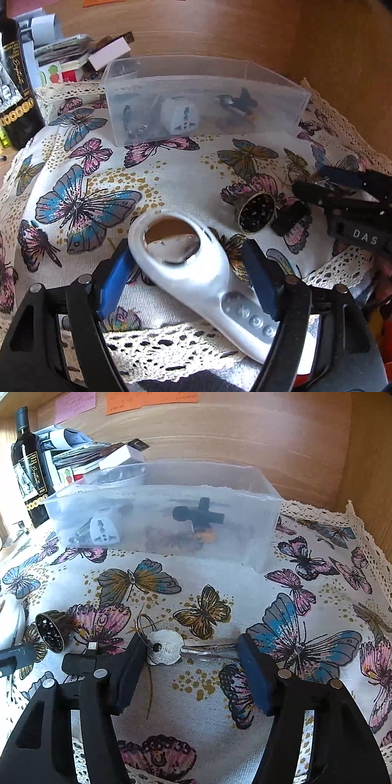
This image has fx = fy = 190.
closer to viewer the small brass-rimmed black cylinder located at <257, 213> vs the round lens located at <173, 240>: The round lens.
depth to point <120, 268>: 8 centimetres.
point <204, 321> observed depth: 9 centimetres.
